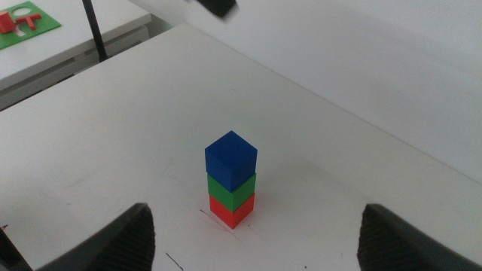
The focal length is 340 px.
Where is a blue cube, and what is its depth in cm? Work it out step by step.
Pixel: (231, 154)
Edges: (214, 143), (248, 178)
Size in pixels = √((248 - 214)² + (178 - 143)²) = 49 px
Real size ≈ 6.7 cm
Depth = focal length × real size / size in pixels = 340 × 6.7 / 49 = 46.5 cm
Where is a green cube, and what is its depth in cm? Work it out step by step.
Pixel: (231, 199)
Edges: (209, 193), (253, 192)
Size in pixels = √((253 - 209)² + (193 - 192)²) = 44 px
Real size ≈ 6.5 cm
Depth = focal length × real size / size in pixels = 340 × 6.5 / 44 = 50.2 cm
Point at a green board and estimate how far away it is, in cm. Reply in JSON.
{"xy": [46, 23], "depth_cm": 88.3}
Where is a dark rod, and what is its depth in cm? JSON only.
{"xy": [102, 49], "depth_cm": 87.1}
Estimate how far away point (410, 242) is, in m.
0.088
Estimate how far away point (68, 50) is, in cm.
82.0
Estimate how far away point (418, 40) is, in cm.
55.2
